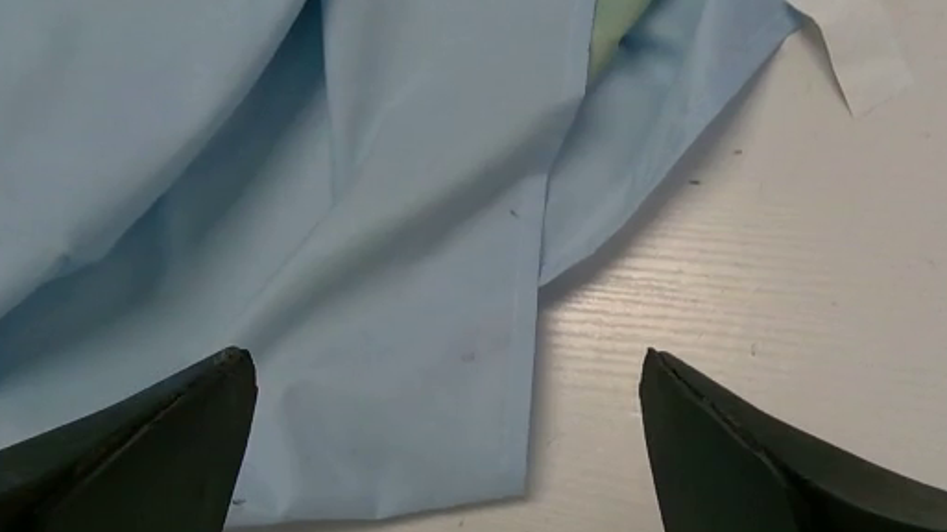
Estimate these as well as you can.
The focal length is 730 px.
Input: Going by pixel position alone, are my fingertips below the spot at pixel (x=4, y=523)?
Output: No.
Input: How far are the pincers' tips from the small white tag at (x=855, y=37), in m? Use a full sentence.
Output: The small white tag at (x=855, y=37) lies roughly 0.251 meters from the fingertips.
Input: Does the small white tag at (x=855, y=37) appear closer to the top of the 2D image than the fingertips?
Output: Yes.
